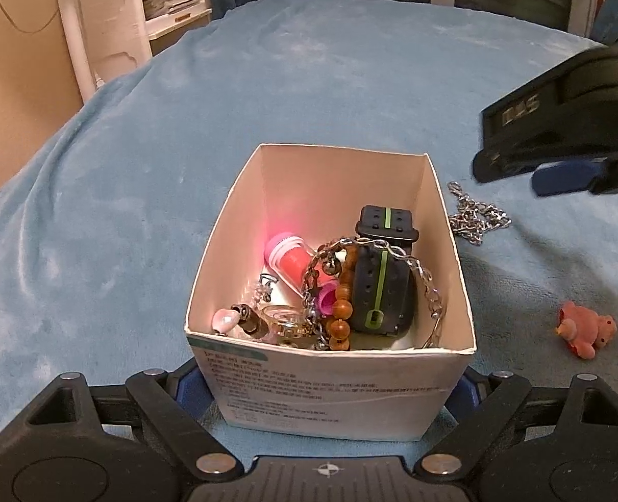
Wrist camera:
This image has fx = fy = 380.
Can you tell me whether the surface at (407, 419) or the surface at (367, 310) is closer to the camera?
surface at (407, 419)

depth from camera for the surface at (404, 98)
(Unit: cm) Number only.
39.3

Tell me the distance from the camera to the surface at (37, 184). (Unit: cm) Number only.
26.4

